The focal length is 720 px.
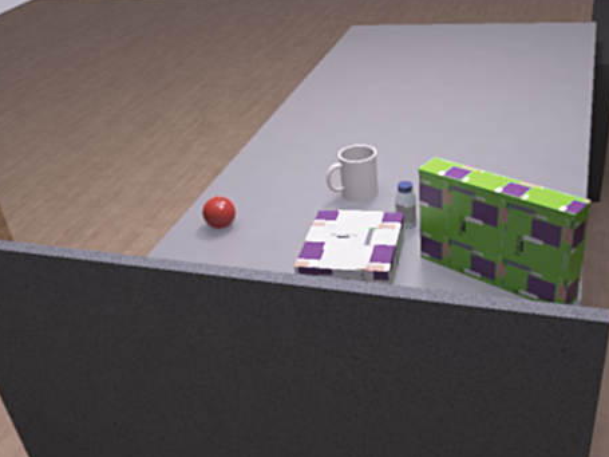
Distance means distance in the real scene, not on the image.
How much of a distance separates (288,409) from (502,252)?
52.0 cm

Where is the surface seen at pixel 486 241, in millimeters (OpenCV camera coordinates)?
(317, 24, 1257)

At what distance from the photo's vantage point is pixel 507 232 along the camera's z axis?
121.5 cm

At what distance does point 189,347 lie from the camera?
0.92 metres

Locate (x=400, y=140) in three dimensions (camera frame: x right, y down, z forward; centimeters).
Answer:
(24.6, -22.5, 185.0)

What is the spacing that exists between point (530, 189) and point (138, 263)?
660 millimetres

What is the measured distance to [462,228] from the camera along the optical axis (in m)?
1.28

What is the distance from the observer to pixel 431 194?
1.30m

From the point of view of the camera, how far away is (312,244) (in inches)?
53.54

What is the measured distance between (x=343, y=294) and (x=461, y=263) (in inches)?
23.10

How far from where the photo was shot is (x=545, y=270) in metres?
1.20

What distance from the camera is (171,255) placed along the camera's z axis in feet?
4.91

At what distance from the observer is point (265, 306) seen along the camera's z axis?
0.84m

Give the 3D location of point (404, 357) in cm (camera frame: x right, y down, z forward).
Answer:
(11.4, 14.6, 80.9)

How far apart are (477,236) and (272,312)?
55.2 cm

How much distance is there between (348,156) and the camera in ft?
5.33

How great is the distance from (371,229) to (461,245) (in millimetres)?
176
